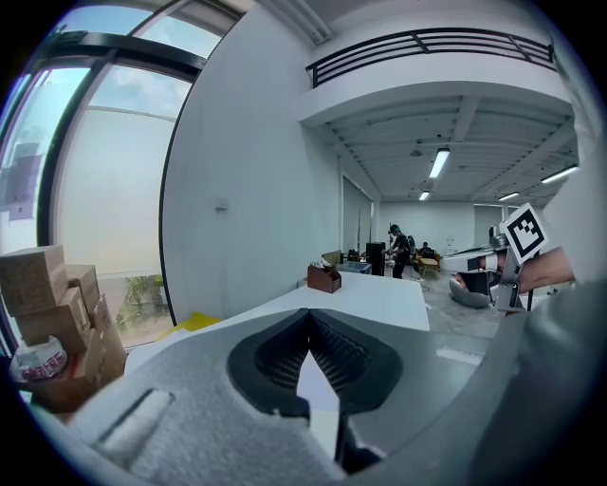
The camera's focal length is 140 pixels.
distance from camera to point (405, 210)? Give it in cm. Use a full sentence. The distance from the camera to point (405, 210) is 428.9 cm.
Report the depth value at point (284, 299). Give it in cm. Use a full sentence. In camera coordinates, point (284, 299) has a depth of 60.9 cm.
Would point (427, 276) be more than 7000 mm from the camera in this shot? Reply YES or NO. NO.
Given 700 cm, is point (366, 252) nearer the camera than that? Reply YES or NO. YES.
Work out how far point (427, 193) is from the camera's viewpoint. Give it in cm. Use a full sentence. Point (427, 193) has a depth from the camera of 350.5 cm.
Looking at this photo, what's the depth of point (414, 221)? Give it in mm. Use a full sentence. In this image, the depth of point (414, 221) is roughly 4146 mm.
